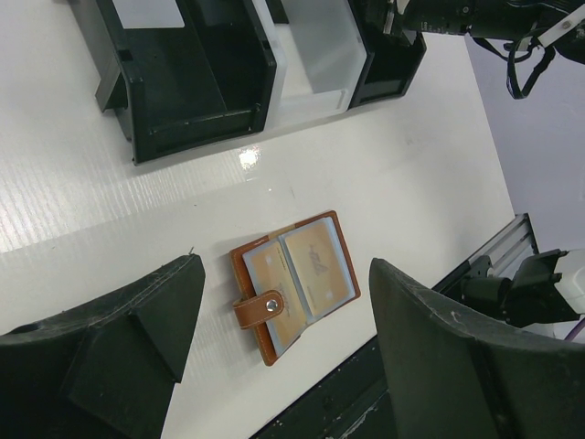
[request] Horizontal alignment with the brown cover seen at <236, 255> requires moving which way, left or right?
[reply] left
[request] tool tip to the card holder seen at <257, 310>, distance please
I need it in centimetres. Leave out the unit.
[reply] 15
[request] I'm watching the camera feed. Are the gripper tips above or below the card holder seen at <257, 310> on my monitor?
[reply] above
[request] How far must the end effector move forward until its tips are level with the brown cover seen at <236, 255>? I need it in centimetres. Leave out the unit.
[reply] 9
